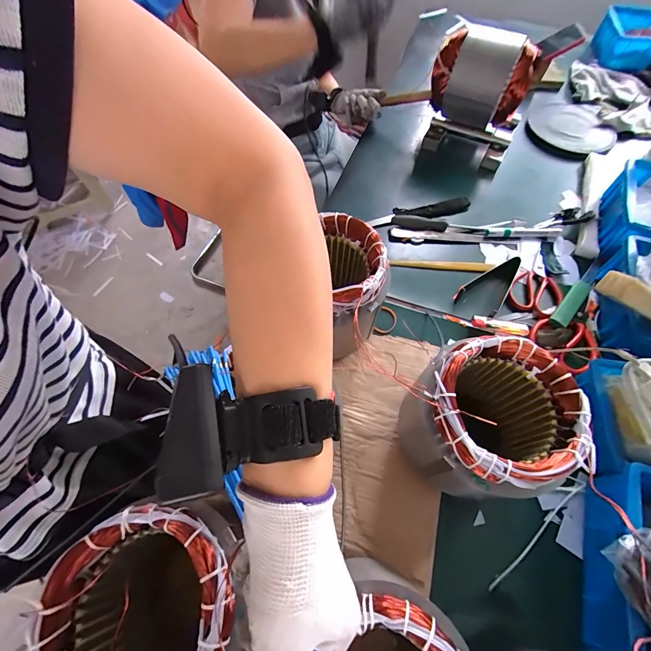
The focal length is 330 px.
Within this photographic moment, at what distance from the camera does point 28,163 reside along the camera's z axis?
15.5cm

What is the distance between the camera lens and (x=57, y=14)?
12.4 cm

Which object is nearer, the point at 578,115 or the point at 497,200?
the point at 497,200

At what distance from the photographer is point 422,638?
22.7 centimetres

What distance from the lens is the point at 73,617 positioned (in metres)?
0.257

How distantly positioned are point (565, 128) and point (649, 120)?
25.3 centimetres

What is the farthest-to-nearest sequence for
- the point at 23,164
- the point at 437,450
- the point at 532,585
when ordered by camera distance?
1. the point at 532,585
2. the point at 437,450
3. the point at 23,164

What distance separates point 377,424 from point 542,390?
20.0 centimetres

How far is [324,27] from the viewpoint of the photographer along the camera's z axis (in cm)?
56.1

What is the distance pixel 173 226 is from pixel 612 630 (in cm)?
124.0

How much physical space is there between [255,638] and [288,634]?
0.018 meters

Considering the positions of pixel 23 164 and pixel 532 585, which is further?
pixel 532 585

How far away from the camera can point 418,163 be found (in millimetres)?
782

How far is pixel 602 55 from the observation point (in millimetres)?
1018

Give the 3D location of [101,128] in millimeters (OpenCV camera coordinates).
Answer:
(-103, -91, 154)

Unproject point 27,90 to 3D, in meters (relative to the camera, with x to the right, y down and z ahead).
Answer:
(-0.115, -0.091, 0.129)

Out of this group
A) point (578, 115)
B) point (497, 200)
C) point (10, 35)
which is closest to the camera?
point (10, 35)

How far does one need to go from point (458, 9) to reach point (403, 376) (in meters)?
1.287

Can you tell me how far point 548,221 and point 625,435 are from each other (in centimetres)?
44.0

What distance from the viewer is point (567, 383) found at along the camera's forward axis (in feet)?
1.057

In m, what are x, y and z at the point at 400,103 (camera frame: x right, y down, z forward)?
(0.178, -0.529, 0.795)

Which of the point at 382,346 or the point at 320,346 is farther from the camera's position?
the point at 382,346

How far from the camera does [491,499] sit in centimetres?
41.9
